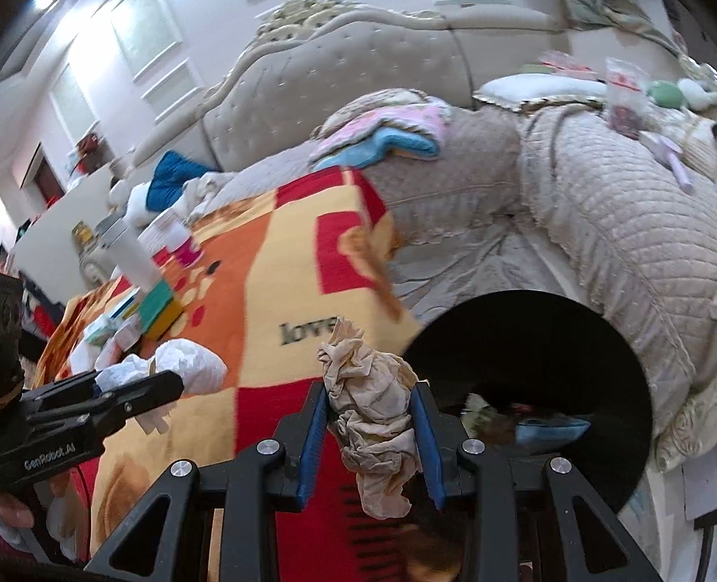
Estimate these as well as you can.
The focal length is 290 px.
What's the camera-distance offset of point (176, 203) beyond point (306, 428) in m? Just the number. 1.306
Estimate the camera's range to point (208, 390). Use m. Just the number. 0.161
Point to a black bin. (529, 321)
